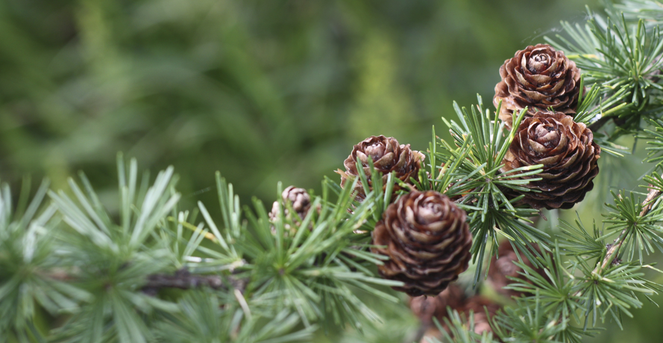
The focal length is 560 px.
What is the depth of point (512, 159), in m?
0.16
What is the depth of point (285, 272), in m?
0.14
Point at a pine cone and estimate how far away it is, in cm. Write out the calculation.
Pixel: (424, 242)
Opposite edges: (418, 295), (426, 191)
Size in the image = √((426 - 418)² + (295 - 191)²) = 104 px
Real size ≈ 2.6 cm
Depth = focal length · real size / size in the image = 560 · 2.6 / 104 = 14.0 cm
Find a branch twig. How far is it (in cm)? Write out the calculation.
Pixel: (190, 282)
Opposite edges: (143, 286), (246, 282)
Size in the image = √((246 - 143)² + (286 - 282)²) = 103 px
Real size ≈ 2.6 cm
Depth = focal length · real size / size in the image = 560 · 2.6 / 103 = 14.1 cm
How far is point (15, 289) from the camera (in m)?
0.13
